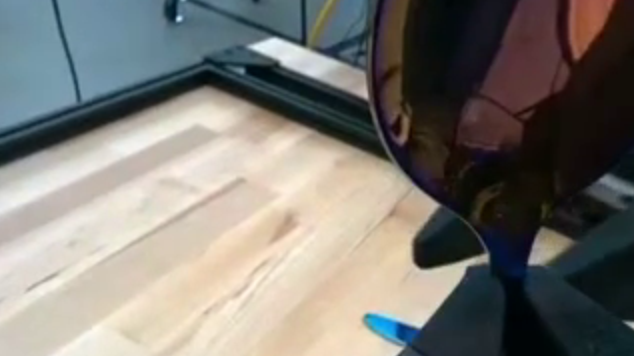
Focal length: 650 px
the dark purple-tinted plastic spoon near column 555, row 9 camera distance: 8.7 cm
nearer item, the point at column 575, row 245 vs the point at column 29, row 261: the point at column 575, row 245
the point at column 321, row 135 z distance from camera: 69.5 cm
the point at column 109, row 211 observed depth: 53.9 cm
distance from camera to the point at column 299, row 221: 55.9 cm
the point at column 577, row 125 depth from viewpoint: 9.5 cm
sensor-to-point at column 469, row 283 distance: 9.5 cm
